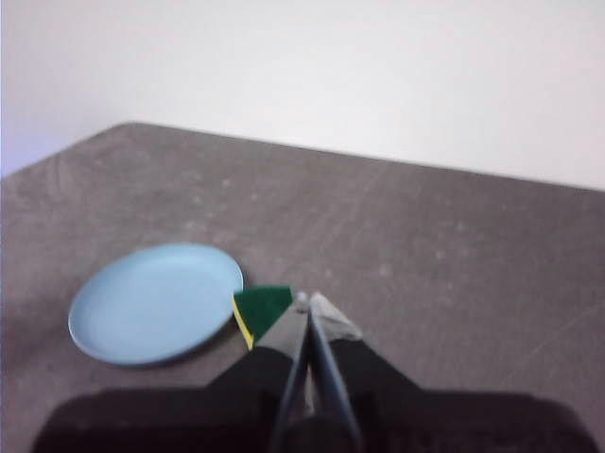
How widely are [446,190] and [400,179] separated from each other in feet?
0.27

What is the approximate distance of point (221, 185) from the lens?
0.77 meters

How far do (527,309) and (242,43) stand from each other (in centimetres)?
68.0

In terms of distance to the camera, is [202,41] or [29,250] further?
[202,41]

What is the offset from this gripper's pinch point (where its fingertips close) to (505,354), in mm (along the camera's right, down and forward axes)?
(205, 110, 317)

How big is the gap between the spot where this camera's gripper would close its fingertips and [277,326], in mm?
27

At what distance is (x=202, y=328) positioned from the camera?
486mm

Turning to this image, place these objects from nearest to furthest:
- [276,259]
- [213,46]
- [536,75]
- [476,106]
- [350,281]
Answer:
1. [350,281]
2. [276,259]
3. [536,75]
4. [476,106]
5. [213,46]

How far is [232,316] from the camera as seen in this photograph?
508mm

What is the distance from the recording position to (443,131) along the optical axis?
2.532 ft

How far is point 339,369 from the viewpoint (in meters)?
0.09

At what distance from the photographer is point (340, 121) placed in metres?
0.84

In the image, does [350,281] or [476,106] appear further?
[476,106]

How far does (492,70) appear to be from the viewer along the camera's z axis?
26.96 inches

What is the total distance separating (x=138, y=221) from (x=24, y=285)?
179 millimetres

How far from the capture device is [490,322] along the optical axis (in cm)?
48.7

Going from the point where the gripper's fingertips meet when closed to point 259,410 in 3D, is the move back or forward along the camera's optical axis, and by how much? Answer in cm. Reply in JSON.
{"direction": "back", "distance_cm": 7.6}

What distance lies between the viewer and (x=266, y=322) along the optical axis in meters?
0.45

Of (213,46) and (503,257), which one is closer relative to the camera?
(503,257)

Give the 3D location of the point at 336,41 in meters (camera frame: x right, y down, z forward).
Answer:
(0.046, -0.328, 0.760)

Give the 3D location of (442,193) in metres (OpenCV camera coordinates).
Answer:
(0.224, -0.053, 0.720)

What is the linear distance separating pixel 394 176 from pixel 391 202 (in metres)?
0.09

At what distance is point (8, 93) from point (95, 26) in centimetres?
40.8

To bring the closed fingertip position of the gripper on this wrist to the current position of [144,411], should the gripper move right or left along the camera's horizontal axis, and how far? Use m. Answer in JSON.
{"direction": "left", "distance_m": 0.021}

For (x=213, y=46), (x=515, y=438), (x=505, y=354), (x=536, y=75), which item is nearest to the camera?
(x=515, y=438)

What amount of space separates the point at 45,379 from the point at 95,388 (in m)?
0.06

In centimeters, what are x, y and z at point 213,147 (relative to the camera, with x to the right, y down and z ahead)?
(-20.7, -16.6, 91.0)
